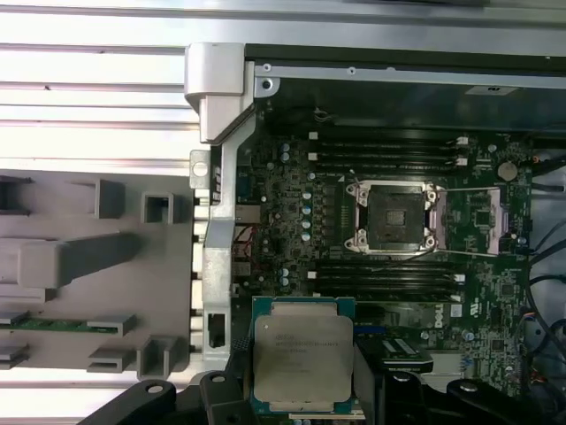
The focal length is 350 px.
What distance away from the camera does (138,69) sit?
369 mm

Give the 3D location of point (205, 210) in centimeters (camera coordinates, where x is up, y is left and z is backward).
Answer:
(0.8, 8.1, -37.5)

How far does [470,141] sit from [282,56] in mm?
250

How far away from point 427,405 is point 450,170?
299 mm

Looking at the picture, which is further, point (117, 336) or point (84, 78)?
point (84, 78)

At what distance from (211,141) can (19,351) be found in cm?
32.7

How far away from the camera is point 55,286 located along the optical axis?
22.9 centimetres

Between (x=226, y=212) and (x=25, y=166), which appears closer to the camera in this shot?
(x=226, y=212)

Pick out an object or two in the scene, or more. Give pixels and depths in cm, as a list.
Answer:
- grey plastic tray (98, 266): 29.5 cm
- green motherboard (292, 204): 35.7 cm
- dark square socket (395, 219): 35.8 cm
- cpu (302, 357): 15.1 cm

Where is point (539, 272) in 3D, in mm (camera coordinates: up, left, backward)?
(-59, -279, -375)

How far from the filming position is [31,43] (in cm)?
36.6

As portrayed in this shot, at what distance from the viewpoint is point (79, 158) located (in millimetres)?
369

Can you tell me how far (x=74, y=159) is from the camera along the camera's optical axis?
37.0 cm

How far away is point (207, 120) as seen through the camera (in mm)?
208

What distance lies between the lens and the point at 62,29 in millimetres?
367

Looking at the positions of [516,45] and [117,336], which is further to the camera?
[516,45]

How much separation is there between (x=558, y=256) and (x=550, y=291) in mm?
40

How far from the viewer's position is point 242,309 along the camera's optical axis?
1.062ft
